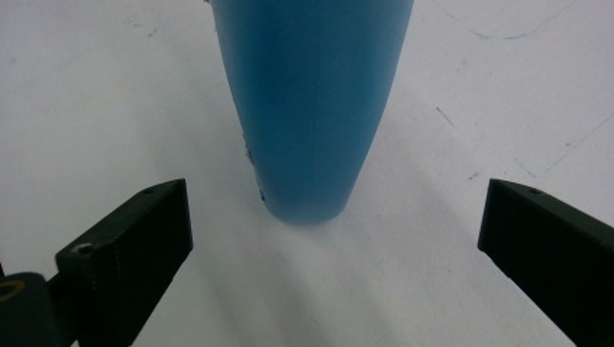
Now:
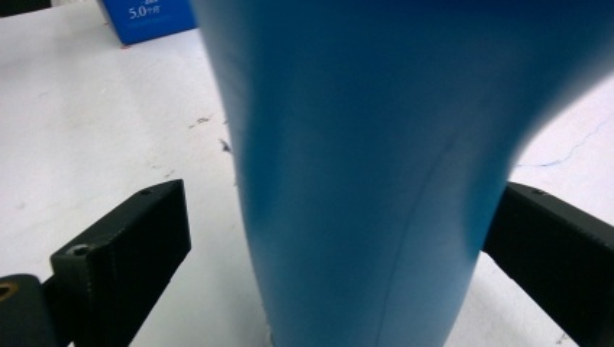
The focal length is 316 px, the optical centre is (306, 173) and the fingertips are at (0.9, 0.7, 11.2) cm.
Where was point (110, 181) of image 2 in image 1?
[94, 38]
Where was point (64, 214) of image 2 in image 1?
[57, 70]
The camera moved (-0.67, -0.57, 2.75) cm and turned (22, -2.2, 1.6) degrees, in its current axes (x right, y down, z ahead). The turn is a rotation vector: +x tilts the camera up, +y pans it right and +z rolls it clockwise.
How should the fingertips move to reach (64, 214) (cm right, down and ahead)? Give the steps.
Same point in image 1: (57, 70)
Lens distortion: small
With the camera's turn undone = (57, 70) rotated by (-22, 2.2, -1.6) degrees = (85, 202)
Shift in x = 85 - 64 = 21 px
Pixels from centre = 85 - 306 = -221 px
Depth = (focal length × move right - pixels from centre × move ahead) / shift = (316 × (-0.67) - (-221) × 2.75) / 21 = (-211.72 - (-607.75)) / 21 = 396.03 / 21 = 18.9 cm
Right of the camera ≈ -14.7 cm
Down from the camera ≈ 2.5 cm
Offset = (right, down, depth) - fingertips = (-14.7, 2.5, 18.9) - (0.9, 0.7, 11.2) = (-15.6, 1.8, 7.7) cm
Would the fingertips close on that exact spot? no
